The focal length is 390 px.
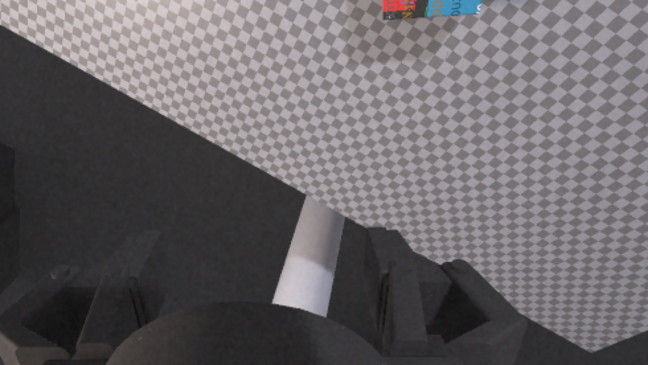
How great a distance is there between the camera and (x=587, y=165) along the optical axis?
0.32m

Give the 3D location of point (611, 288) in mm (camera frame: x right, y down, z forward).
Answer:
(263, 98, 395)

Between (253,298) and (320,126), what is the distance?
1.64 metres

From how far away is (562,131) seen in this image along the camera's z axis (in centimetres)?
31.0

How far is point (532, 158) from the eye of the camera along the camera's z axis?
326mm

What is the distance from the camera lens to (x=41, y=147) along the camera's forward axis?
4.837 feet

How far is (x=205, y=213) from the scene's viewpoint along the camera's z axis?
1541mm

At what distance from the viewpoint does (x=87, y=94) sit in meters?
1.28

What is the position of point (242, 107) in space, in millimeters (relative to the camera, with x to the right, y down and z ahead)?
(-72, -65, 339)

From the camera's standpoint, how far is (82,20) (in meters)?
0.31

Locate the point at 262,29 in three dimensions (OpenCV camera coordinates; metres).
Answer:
(-0.048, -0.116, 0.296)

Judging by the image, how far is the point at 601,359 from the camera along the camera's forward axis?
1.65 m

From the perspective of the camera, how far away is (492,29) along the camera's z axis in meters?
0.27

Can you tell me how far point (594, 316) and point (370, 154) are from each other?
0.934 feet
